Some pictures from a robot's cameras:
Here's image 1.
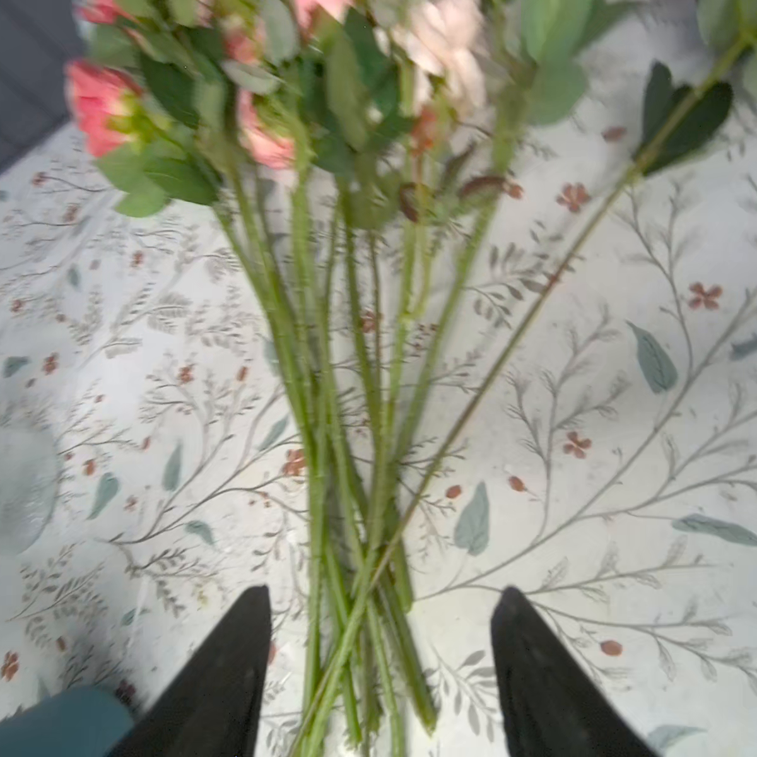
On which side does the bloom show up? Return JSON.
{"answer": "left"}

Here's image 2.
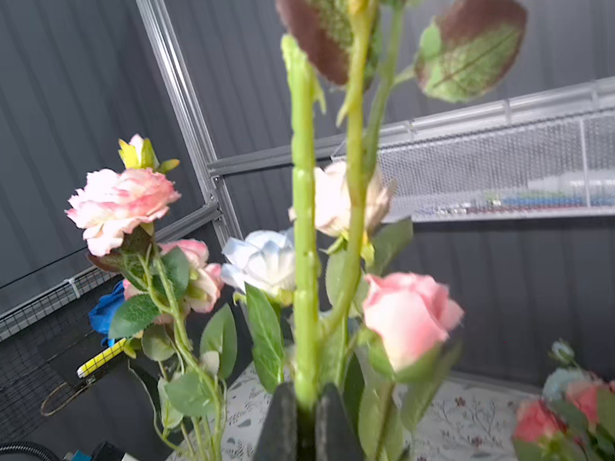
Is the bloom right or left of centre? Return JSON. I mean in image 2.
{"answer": "right"}

